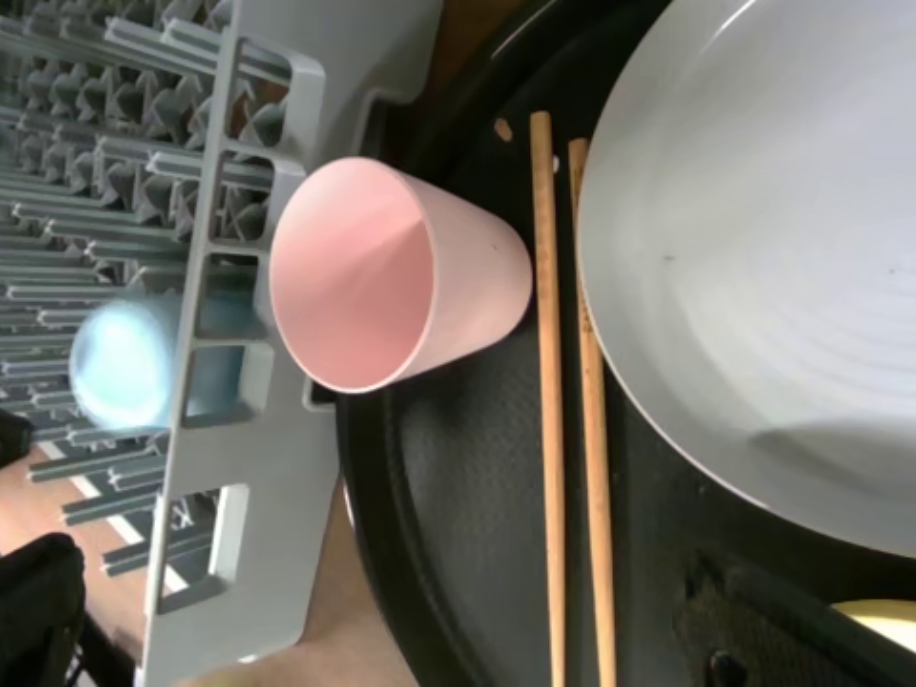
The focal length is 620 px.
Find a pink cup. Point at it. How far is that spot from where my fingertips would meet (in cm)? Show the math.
Where the fingertips would meet: at (373, 569), depth: about 9.5 cm
Pink cup: at (399, 264), depth: about 24.9 cm
Forward = object depth - fingertip depth = 24.9 - 9.5 = 15.4 cm
Right of the fingertips: about 1.0 cm
Down from the fingertips: about -6.6 cm
Straight-line distance = sqrt(forward^2 + right^2 + down^2) = sqrt(15.4^2 + 1.0^2 + (-6.6)^2) = 16.8 cm
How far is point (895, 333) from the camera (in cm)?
17.9
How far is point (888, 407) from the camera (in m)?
0.181
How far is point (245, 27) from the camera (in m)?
0.220
